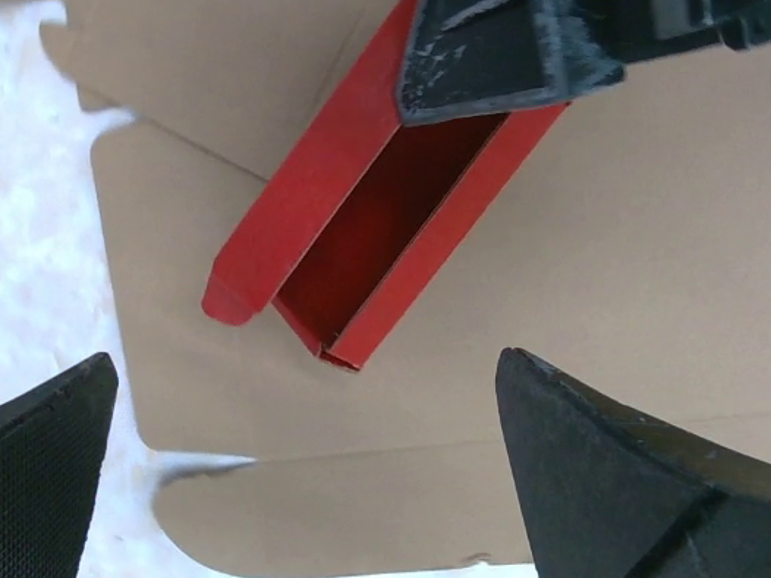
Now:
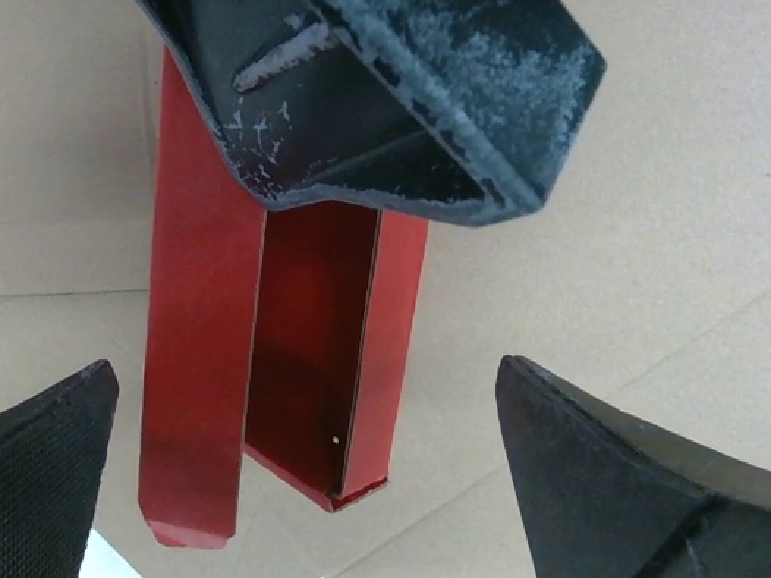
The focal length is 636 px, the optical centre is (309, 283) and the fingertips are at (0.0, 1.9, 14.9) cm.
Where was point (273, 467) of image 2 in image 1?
[285, 312]
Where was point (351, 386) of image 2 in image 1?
[378, 288]
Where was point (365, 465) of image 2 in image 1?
[352, 346]
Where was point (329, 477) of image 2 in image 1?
[328, 331]
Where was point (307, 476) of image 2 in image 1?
[309, 323]
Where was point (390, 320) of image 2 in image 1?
[434, 244]
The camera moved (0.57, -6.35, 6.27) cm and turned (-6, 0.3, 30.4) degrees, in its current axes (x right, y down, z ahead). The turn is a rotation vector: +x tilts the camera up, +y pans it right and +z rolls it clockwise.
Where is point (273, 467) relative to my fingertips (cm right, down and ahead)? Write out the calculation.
Same point in image 1: (285, 312)
Lens distortion: small
With the camera's turn undone = (285, 312) rotated by (6, -0.3, -30.4) degrees = (283, 257)
Parallax in y = 257 - 467 = -210 px
Pixels from centre = 257 - 283 = -26 px
Depth = (focal length · move down - pixels from centre · move ahead) / parallax = (636 · (-6.35) - (-26) · 6.27) / (-210) = (-4038.6 - (-163.02)) / (-210) = -3875.58 / (-210) = 18.5 cm
Right of the camera = (x - centre x) · depth / focal length = (273 - 309) · 18.5 / 636 = -1.0 cm
Down from the camera = (y - centre y) · depth / focal length = (467 - 283) · 18.5 / 636 = 5.4 cm
From the fingertips = (right, down, depth) - fingertips = (-1.0, 5.4, 18.5) - (0.0, 1.9, 14.9) = (-1.0, 3.5, 3.6) cm
Is that point where the fingertips would close? no
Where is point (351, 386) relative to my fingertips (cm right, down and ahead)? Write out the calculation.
Same point in image 1: (378, 288)
Lens distortion: small
With the camera's turn undone = (378, 288) rotated by (6, -0.3, -30.4) degrees = (351, 189)
Parallax in y = 189 - 386 = -197 px
Pixels from centre = 189 - 283 = -94 px
Depth = (focal length · move down - pixels from centre · move ahead) / parallax = (636 · (-6.35) - (-94) · 6.27) / (-197) = (-4038.6 - (-589.38)) / (-197) = -3449.22 / (-197) = 17.5 cm
Right of the camera = (x - centre x) · depth / focal length = (351 - 309) · 17.5 / 636 = 1.2 cm
Down from the camera = (y - centre y) · depth / focal length = (386 - 283) · 17.5 / 636 = 2.8 cm
From the fingertips = (right, down, depth) - fingertips = (1.2, 2.8, 17.5) - (0.0, 1.9, 14.9) = (1.2, 0.9, 2.6) cm
Is that point where the fingertips would close? no
